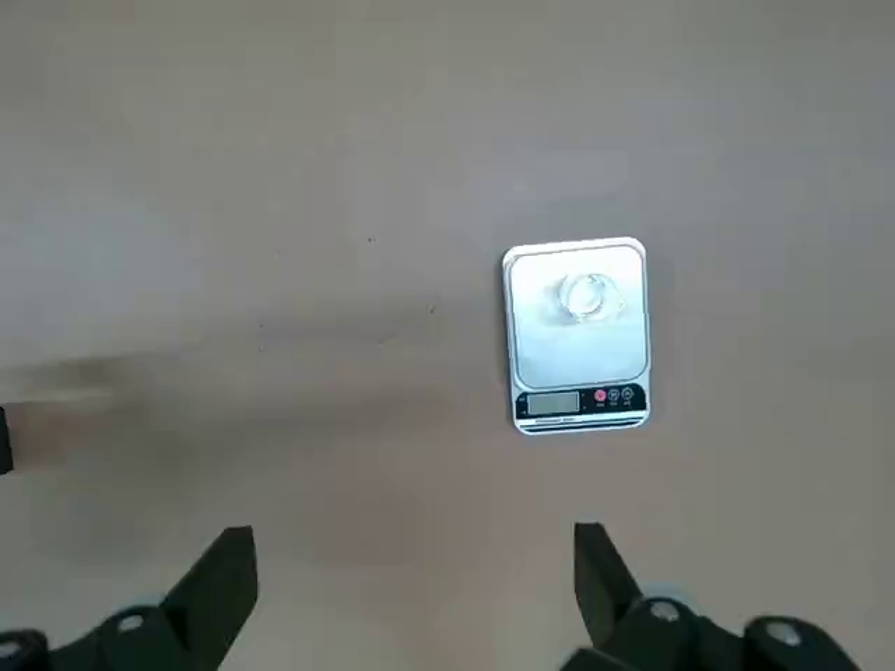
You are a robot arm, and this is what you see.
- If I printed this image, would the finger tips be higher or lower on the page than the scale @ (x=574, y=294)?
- In the image, the finger tips appear lower than the scale @ (x=574, y=294).
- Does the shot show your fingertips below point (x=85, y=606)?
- No.
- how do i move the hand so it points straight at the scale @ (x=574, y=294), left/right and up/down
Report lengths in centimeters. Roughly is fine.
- Translate 13 cm right and 5 cm up.
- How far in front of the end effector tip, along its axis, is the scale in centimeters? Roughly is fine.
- Looks like 40 cm.
